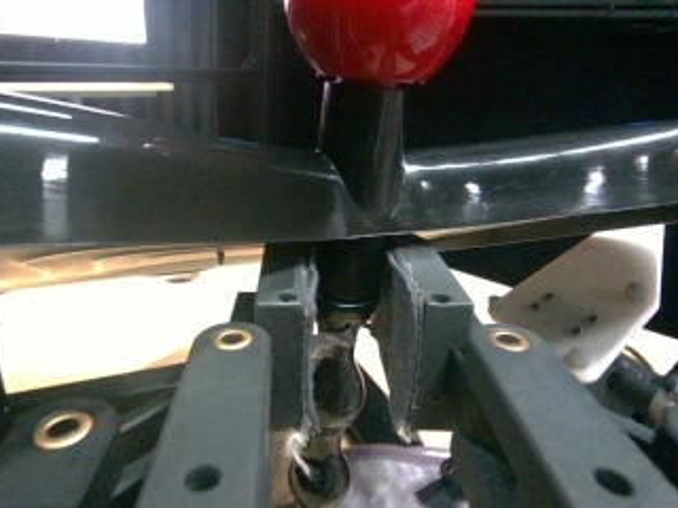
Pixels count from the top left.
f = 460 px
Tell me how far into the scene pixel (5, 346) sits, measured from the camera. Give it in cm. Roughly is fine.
Around 36 cm.
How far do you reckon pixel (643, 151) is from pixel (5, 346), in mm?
About 440 mm apart.
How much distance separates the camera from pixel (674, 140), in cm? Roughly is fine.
It's 10 cm away.
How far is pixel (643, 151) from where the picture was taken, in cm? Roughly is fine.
About 10 cm from the camera.
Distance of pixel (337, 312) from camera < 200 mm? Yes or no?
yes
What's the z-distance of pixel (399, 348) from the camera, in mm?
Looks like 87 mm.
